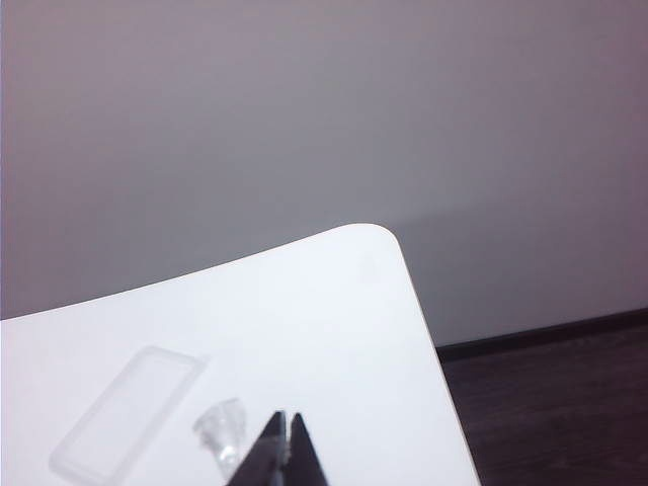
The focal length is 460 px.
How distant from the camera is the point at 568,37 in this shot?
0.703 meters

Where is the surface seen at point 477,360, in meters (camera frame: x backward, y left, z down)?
(-1.253, -0.400, 0.324)

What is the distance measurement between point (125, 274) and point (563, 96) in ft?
2.803

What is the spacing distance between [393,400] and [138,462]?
0.184 meters

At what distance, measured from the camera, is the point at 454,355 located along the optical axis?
4.029 ft

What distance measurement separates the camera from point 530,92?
750 mm

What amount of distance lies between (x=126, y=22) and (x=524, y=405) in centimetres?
114.9

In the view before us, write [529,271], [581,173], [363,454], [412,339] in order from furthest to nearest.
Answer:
[529,271] > [581,173] > [412,339] > [363,454]

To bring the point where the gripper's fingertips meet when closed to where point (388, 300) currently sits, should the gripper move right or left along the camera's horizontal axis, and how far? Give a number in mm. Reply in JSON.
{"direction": "right", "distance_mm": 59}

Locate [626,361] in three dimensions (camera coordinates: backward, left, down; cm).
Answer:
(-115.3, -73.9, 30.0)

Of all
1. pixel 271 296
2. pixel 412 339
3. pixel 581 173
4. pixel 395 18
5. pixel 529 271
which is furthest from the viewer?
pixel 529 271

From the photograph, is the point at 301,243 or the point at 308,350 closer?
the point at 308,350

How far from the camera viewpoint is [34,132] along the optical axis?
72.3 cm

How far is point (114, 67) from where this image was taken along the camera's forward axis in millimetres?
677

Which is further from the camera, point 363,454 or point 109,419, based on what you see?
point 109,419

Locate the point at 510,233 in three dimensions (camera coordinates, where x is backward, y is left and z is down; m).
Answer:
(-0.925, -0.363, -0.016)

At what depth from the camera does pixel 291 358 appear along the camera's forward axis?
1.203ft

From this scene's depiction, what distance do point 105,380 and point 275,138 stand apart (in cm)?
47.8

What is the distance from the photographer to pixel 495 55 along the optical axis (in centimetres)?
71.0

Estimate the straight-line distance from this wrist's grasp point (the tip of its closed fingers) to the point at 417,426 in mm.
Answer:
228

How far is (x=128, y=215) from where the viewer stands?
0.826 m

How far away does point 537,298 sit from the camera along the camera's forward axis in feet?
3.443

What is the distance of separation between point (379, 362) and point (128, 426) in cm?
19.6

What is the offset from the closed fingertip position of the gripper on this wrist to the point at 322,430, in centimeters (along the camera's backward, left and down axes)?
(-21.6, -0.4, 9.1)

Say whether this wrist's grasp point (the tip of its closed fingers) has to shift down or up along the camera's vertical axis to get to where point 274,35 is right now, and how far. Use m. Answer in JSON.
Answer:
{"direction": "up", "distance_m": 0.335}

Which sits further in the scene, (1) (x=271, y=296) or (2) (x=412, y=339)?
(1) (x=271, y=296)

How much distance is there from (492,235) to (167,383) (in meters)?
0.725
